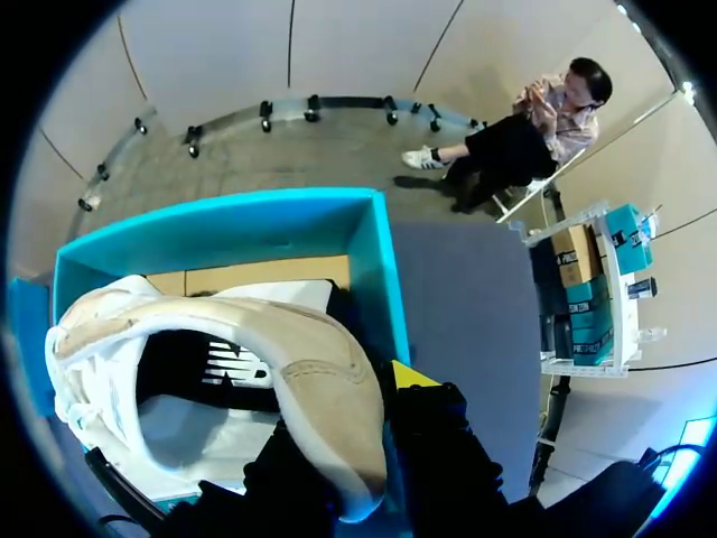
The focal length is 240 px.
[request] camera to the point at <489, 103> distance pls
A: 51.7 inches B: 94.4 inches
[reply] A
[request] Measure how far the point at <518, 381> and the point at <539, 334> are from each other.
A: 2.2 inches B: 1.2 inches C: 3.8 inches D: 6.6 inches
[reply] C
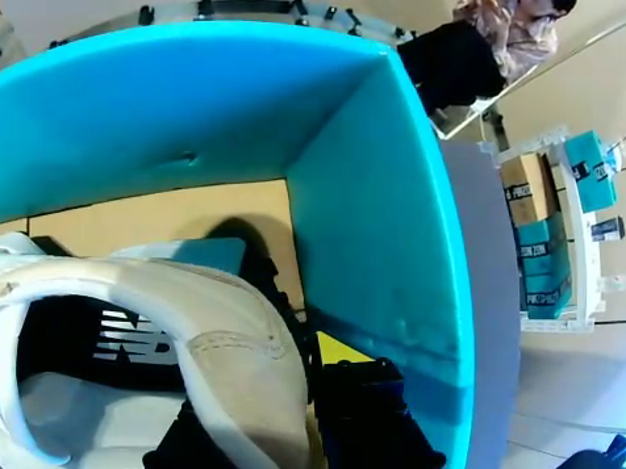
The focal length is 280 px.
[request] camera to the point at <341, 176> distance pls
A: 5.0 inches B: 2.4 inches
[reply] A
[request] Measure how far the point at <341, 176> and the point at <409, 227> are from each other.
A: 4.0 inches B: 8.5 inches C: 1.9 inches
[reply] C
